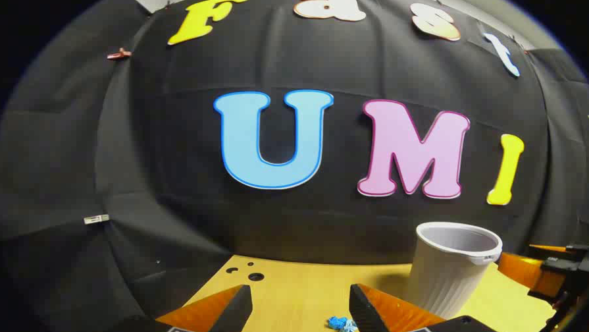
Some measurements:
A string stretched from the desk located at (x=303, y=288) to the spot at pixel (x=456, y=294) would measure 433 mm.
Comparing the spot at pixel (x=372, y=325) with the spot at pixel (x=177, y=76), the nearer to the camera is the spot at pixel (x=372, y=325).
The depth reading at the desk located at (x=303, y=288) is 526 mm.
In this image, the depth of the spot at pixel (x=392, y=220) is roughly 582 mm.
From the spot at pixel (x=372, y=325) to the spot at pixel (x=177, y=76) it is 780 mm.
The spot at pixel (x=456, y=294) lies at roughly 258 mm from the camera.
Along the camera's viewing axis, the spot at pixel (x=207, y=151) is 594 mm out.
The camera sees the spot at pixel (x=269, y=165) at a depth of 579 mm.
